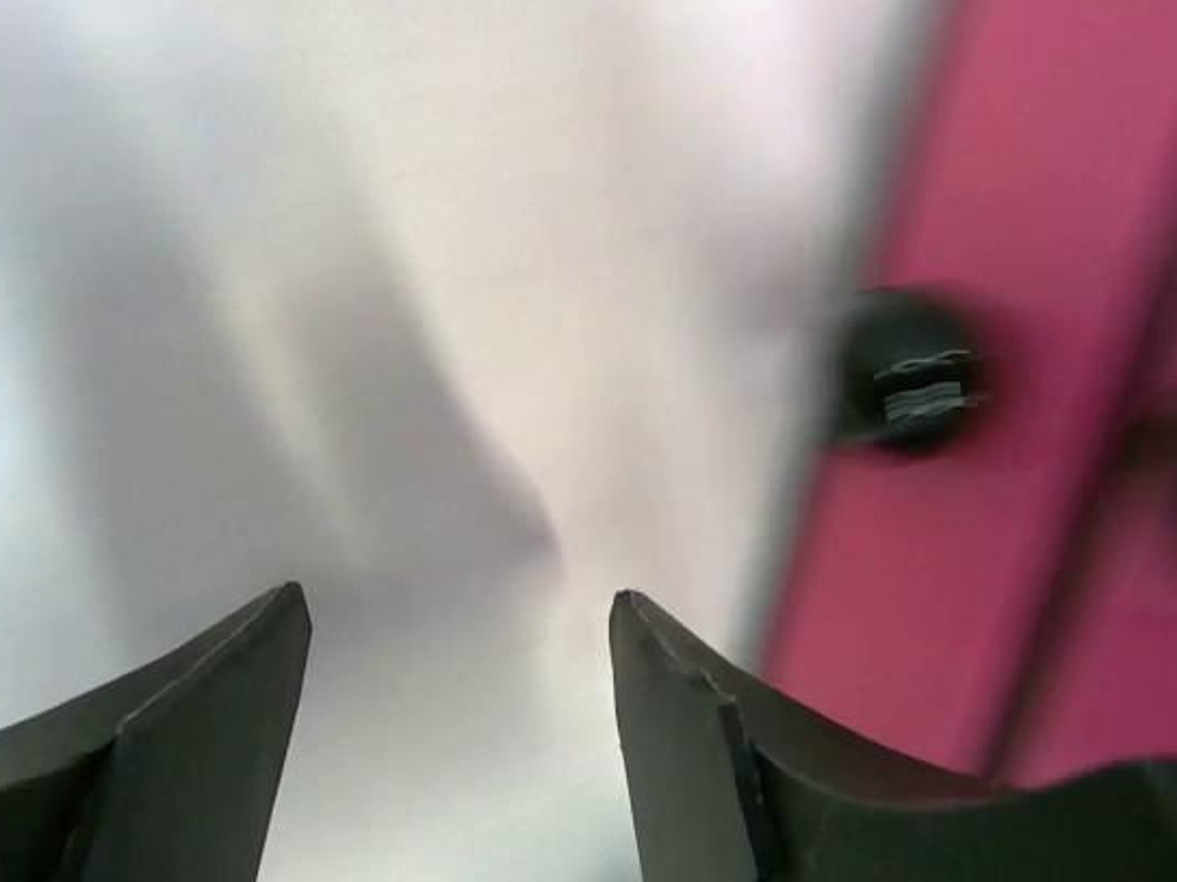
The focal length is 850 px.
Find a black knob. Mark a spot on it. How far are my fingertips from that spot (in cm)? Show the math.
Where the fingertips would meet: pixel (456, 608), depth: about 14.9 cm
Black knob: pixel (902, 373), depth: about 14.2 cm
Ahead = object depth - fingertip depth = 14.2 - 14.9 = -0.7 cm
Right of the fingertips: about 7.5 cm
Down from the fingertips: about -4.0 cm
Total distance = sqrt(ahead^2 + right^2 + down^2) = sqrt((-0.7)^2 + 7.5^2 + (-4.0)^2) = 8.5 cm
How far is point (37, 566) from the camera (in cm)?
14.2
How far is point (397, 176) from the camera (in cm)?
13.9
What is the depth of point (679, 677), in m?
0.100
